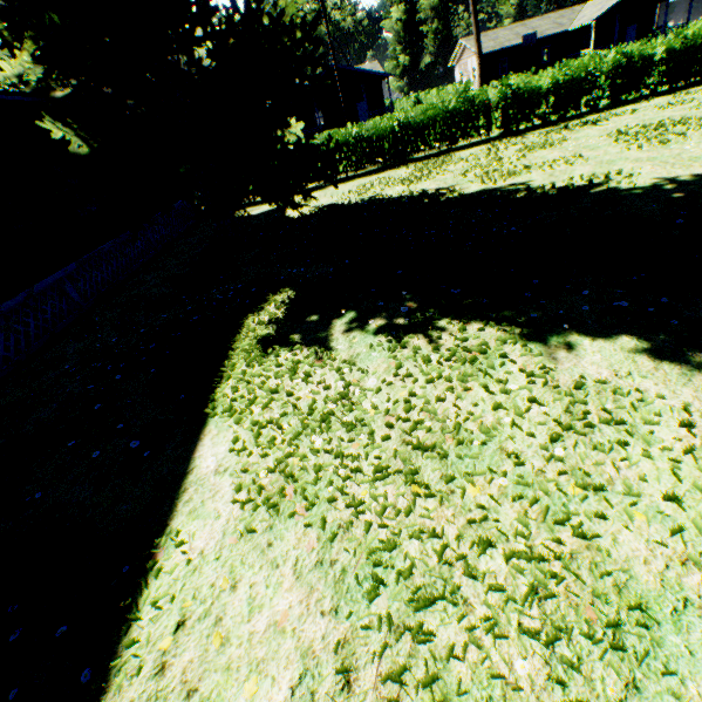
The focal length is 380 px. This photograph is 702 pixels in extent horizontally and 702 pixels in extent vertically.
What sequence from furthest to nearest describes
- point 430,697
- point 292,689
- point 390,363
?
point 390,363 → point 292,689 → point 430,697

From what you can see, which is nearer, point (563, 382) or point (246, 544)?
point (246, 544)

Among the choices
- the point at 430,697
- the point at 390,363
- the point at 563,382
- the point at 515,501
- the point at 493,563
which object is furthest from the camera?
the point at 390,363

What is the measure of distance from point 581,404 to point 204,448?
381 cm

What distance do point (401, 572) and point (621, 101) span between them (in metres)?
22.9

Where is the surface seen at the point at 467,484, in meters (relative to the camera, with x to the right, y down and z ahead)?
(0.93, 1.06, 2.98)

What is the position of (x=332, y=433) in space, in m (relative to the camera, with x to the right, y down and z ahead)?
(-0.19, 0.84, 3.85)

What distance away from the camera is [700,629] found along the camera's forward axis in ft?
6.40

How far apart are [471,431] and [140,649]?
9.56 ft

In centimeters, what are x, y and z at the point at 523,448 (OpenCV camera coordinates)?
(145, 81, 312)

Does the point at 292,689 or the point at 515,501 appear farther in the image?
the point at 515,501

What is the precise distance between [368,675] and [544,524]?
1.45m

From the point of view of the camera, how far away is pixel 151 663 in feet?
8.25

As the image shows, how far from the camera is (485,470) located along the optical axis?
2.96 m

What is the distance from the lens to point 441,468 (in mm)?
3146

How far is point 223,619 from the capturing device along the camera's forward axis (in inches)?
103

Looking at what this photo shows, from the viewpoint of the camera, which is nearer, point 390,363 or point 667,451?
point 667,451

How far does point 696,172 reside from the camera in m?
7.35

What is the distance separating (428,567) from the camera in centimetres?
250

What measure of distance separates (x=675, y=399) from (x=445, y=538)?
2332 mm

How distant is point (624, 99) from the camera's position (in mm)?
16742

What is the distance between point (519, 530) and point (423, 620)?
0.85m

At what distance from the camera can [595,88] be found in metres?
16.5
